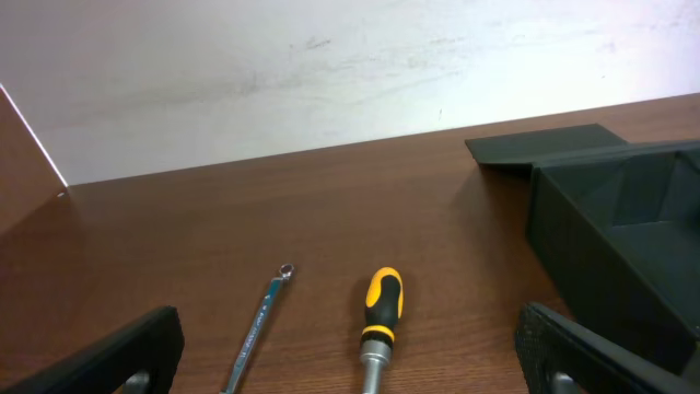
### Please report the distance between the lens and the screwdriver at (381, 322).
26.7 centimetres.

### How much is the distance from the screwdriver at (381, 322) to point (576, 301)?
15.2 centimetres.

### What's the distance to point (650, 316) from the camera position?
19.7 centimetres.

### How much farther away does point (324, 242) sit than point (183, 372)?
11.6 centimetres.

### Quick one: depth of point (331, 200)?
47.1 centimetres.

### Which of point (576, 301) and point (662, 231) is at the greater distance from the camera?
Point (662, 231).

